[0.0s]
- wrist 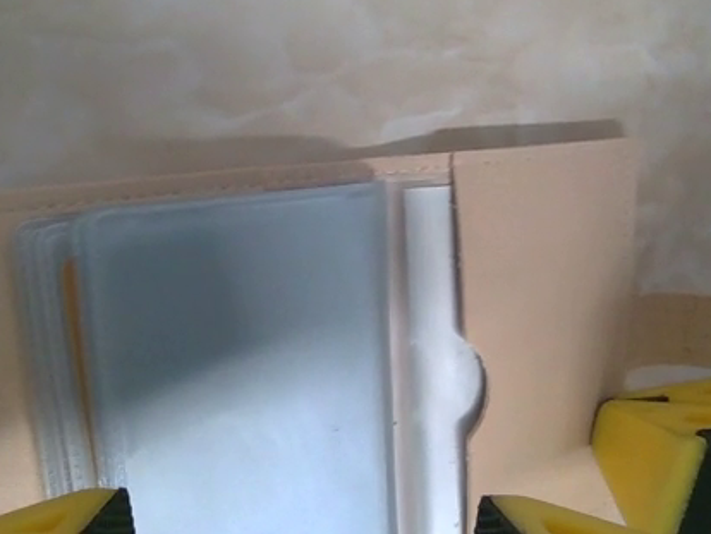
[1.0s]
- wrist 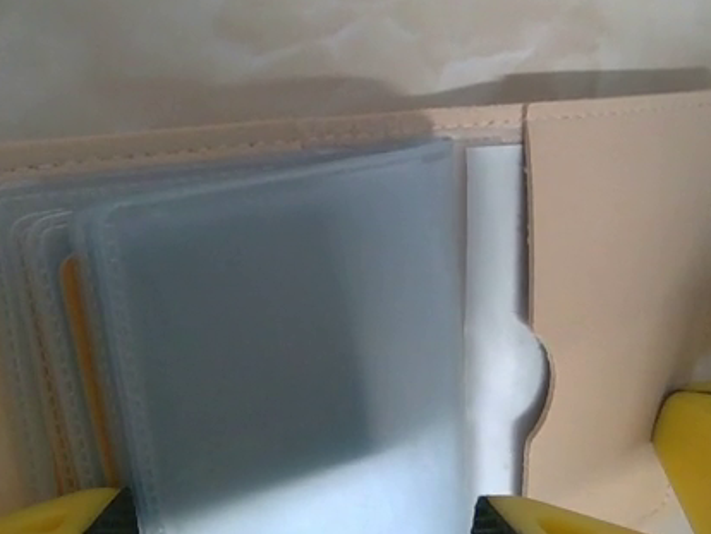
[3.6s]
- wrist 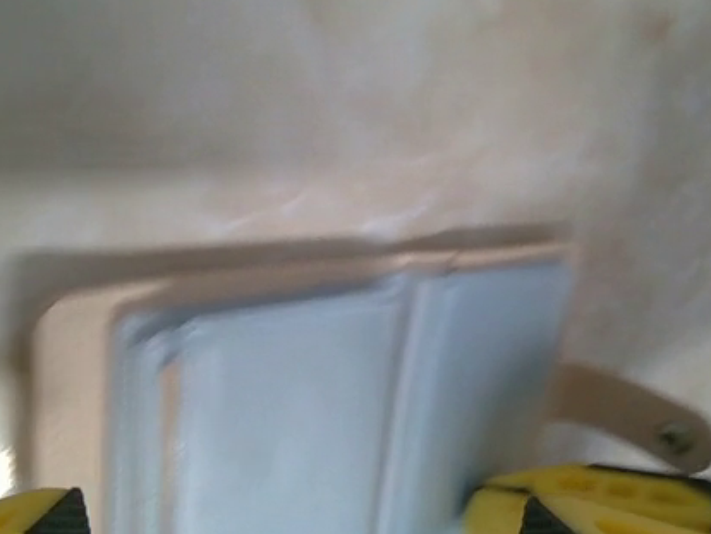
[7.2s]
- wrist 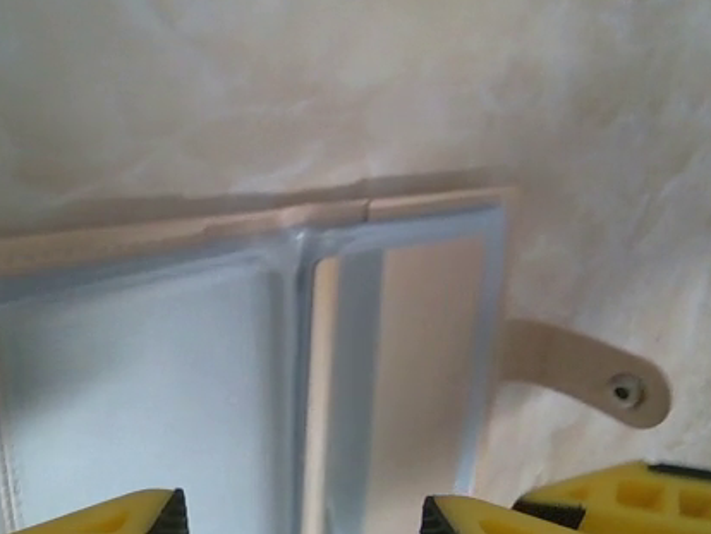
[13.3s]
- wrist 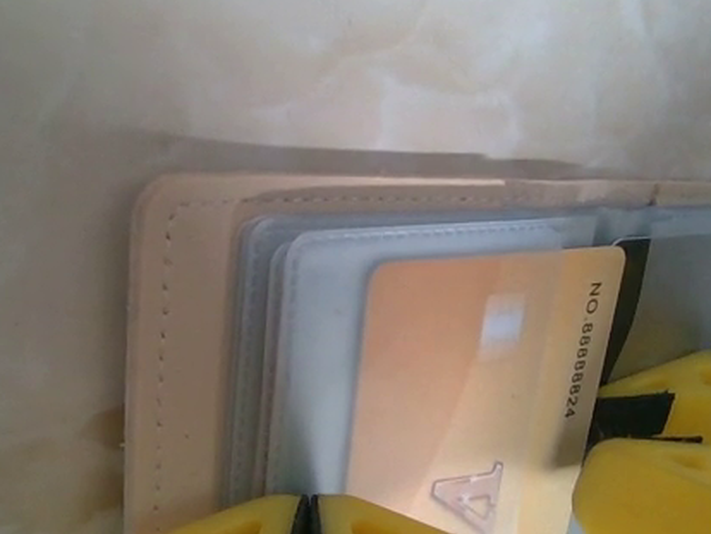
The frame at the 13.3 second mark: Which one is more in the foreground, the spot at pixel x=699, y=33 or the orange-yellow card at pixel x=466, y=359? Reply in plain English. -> Should be the orange-yellow card at pixel x=466, y=359.
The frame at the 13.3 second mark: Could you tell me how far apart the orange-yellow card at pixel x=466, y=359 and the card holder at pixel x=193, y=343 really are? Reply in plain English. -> 1.7in
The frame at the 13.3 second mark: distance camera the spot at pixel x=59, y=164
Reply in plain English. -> Approximately 2.8in.
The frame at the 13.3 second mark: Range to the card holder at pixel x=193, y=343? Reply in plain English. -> 3.3in from the camera.
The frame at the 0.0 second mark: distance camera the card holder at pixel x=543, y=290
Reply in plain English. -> Roughly 6.6in.
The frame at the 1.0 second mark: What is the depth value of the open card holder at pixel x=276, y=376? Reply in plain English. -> 3.9in, roughly.
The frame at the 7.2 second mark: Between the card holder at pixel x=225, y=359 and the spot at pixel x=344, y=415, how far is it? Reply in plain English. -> Best guess: 1.7in.
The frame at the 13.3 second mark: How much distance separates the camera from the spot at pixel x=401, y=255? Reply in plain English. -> Approximately 3.6in.
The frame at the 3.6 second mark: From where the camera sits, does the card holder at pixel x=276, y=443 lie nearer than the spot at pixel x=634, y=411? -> Yes
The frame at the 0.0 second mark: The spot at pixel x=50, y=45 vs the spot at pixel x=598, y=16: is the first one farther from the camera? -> No
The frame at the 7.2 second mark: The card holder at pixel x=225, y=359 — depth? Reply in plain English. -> About 5.5in from the camera.
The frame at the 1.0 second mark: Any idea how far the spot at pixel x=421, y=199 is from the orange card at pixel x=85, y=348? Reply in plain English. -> It's about 2.2in.
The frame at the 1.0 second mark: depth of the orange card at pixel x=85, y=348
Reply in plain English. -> It's about 3.5in away.
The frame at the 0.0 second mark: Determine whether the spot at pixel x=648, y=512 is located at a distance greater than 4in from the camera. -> Yes
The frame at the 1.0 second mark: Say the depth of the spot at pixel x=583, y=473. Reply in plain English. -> It's roughly 6.1in from the lens.
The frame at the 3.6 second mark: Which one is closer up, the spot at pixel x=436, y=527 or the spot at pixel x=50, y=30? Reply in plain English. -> Pretty sure it's the spot at pixel x=50, y=30.
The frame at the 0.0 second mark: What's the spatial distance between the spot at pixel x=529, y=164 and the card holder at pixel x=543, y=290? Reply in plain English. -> Close to 1.2in.
